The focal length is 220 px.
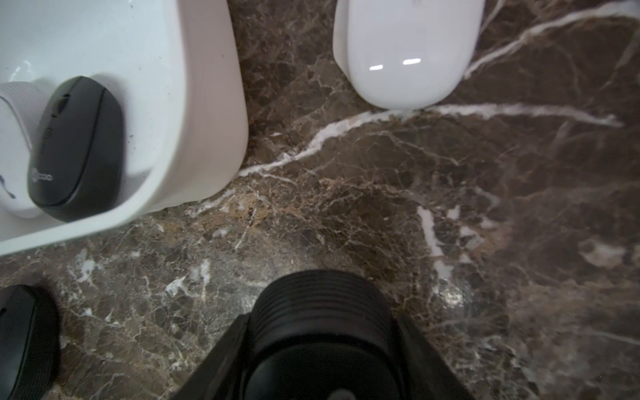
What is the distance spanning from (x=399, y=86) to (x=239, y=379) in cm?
12.1

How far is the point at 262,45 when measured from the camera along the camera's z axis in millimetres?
142

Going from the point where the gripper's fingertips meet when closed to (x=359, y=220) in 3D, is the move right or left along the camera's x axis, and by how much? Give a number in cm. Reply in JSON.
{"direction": "right", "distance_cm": 2.4}

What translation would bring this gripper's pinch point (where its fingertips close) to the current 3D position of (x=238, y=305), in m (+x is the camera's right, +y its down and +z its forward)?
(-0.054, 0.016, 0.057)

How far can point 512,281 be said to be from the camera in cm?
11.4

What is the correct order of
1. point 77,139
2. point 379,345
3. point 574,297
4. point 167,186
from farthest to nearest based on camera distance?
1. point 77,139
2. point 574,297
3. point 167,186
4. point 379,345

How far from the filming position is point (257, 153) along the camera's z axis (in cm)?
14.6

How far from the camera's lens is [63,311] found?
0.20 meters

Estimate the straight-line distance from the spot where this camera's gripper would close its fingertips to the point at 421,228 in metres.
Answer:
0.07

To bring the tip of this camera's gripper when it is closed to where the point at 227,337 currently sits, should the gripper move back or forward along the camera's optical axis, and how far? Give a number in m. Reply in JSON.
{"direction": "back", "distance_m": 0.026}

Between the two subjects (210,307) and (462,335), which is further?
(210,307)

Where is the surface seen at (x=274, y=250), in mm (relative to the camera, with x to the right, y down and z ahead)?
(-27, 30, 145)

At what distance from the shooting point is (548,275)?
0.11 metres

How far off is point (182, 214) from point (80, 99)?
9.4 cm

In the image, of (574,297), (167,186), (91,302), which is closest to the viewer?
(167,186)

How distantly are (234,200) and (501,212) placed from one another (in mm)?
154

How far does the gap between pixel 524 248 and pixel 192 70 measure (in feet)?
0.54

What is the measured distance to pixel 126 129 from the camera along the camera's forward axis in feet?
0.55

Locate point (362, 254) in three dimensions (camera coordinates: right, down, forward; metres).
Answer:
(0.026, 0.030, 0.132)

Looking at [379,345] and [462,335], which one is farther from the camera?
[462,335]

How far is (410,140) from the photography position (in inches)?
4.84

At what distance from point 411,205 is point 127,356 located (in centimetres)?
24.1

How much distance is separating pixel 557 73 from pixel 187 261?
0.24 meters

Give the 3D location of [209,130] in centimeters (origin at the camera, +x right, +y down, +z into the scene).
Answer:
(-4.8, -2.9, 9.9)

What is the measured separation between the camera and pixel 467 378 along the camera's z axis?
0.12m

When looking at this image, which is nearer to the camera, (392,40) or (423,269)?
(392,40)

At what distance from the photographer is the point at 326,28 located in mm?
132
